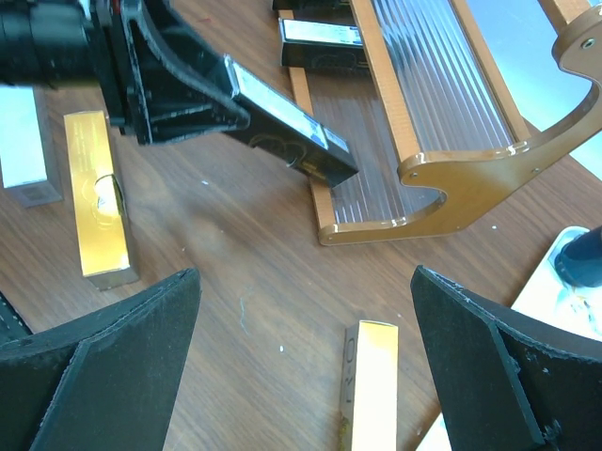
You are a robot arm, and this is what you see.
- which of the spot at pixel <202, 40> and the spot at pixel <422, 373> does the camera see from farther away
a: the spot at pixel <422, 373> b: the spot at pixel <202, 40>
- a
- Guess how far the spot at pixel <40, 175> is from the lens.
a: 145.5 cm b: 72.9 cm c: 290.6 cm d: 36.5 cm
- d
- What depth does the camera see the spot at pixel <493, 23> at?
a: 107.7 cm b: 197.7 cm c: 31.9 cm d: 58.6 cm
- d
